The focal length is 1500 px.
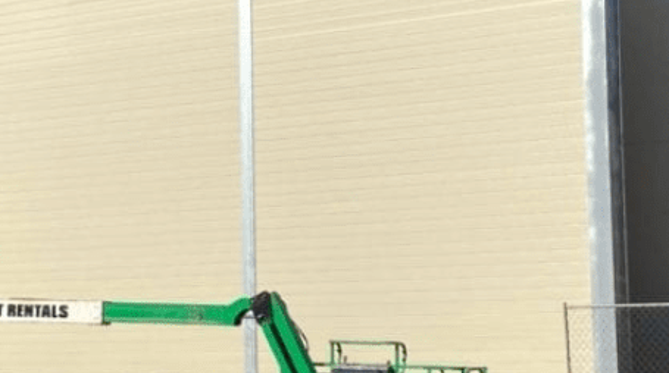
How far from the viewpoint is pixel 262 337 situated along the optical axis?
838 inches

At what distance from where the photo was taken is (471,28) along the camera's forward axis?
2032 cm

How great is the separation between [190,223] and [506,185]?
4.80 meters

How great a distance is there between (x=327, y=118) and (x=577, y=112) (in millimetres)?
3591

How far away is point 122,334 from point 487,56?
272 inches

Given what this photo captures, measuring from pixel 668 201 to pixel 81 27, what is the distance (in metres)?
9.07

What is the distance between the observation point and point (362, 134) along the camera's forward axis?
20886 mm

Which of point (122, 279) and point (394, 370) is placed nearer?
point (394, 370)

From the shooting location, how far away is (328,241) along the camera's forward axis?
21.0m

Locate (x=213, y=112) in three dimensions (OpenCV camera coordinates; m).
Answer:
(-1.76, -1.09, 21.86)

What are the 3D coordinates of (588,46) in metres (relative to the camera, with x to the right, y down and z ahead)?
(3.22, -1.79, 19.38)

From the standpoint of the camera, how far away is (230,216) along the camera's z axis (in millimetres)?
21641

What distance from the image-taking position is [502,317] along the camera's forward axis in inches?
782

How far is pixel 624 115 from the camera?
2222 centimetres

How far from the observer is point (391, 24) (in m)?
20.8

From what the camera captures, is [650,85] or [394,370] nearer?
[394,370]

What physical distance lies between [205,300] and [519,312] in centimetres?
470

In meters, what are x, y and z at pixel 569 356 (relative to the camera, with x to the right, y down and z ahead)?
(2.77, 2.01, 18.20)

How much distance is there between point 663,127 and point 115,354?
8663 millimetres

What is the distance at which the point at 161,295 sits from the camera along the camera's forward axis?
2202 centimetres
